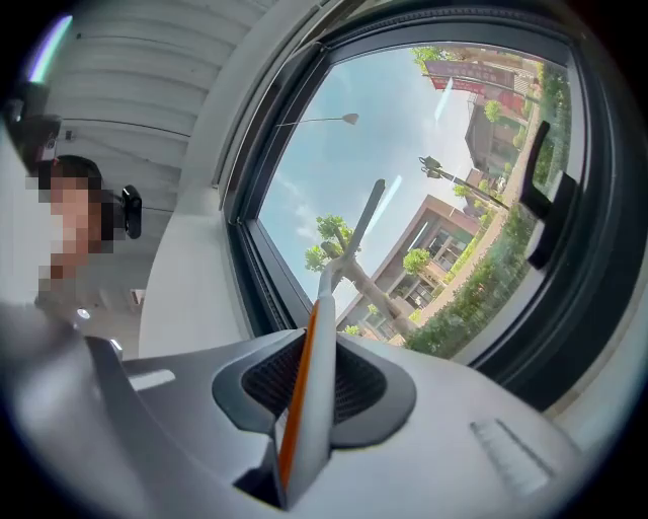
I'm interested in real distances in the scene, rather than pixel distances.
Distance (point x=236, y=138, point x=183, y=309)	1149 mm
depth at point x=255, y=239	517 mm
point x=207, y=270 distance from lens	385 mm
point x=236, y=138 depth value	841 mm
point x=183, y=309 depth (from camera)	262 mm
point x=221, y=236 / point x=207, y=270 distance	208 mm
